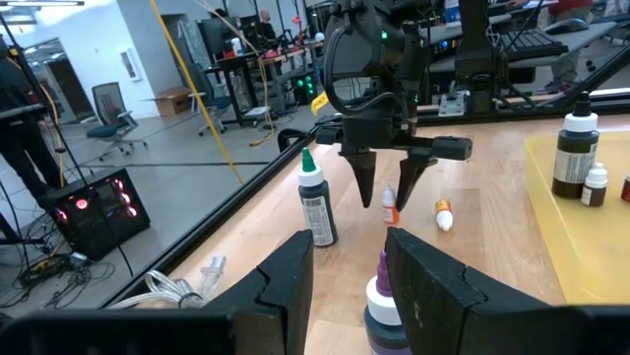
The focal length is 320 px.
Input: Would the camera flash's light be stronger by the time it reached the green-labelled bottle at 315,201 than at the purple-tipped bottle at 382,295?
Output: no
Input: If someone said the purple-tipped bottle at 382,295 is nearer the camera than the green-labelled bottle at 315,201, would they be right or wrong?
Output: right
